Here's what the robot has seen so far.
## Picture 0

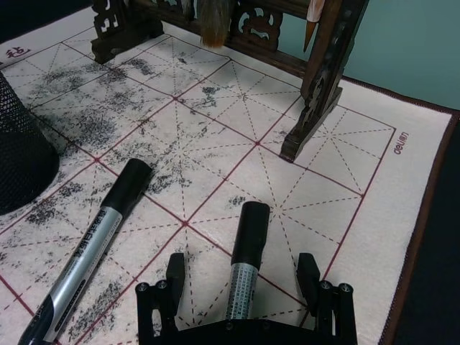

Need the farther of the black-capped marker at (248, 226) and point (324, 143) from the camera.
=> Point (324, 143)
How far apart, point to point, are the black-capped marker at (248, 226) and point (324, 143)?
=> 11.9cm
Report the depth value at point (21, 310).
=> 16.7cm
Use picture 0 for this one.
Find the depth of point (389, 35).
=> 27.9cm
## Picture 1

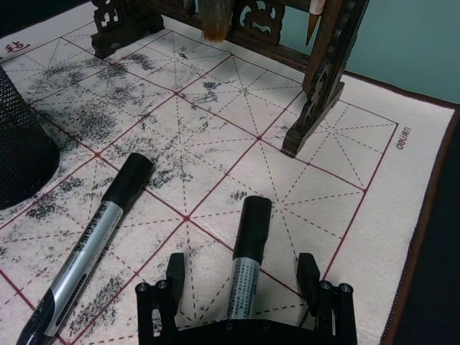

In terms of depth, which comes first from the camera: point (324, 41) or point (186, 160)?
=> Point (324, 41)
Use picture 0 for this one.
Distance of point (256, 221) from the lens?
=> 18.9cm
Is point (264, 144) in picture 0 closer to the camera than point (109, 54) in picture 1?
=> Yes
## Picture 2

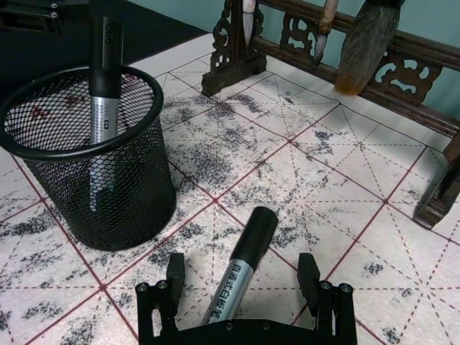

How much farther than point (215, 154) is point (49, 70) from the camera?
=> 7.7cm
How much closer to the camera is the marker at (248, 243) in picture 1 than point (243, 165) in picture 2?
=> 7.9cm
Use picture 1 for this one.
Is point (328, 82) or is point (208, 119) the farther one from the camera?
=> Point (208, 119)
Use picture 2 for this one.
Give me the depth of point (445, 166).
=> 25.8cm
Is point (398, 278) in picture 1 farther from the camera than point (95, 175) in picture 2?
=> Yes
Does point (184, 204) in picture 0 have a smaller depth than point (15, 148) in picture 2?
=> No
